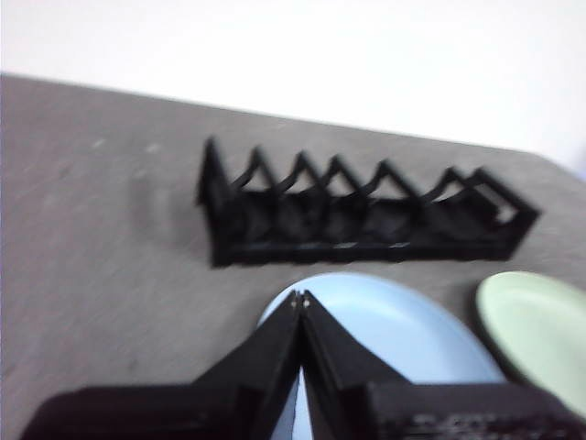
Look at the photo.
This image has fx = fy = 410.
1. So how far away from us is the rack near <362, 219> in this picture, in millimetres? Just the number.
438
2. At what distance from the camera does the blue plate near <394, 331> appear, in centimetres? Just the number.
38.0
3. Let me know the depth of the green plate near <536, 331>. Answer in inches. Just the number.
17.2
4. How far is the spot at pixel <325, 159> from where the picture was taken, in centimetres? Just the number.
67.6
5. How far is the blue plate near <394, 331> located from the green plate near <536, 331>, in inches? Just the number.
6.8
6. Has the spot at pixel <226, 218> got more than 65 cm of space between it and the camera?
no
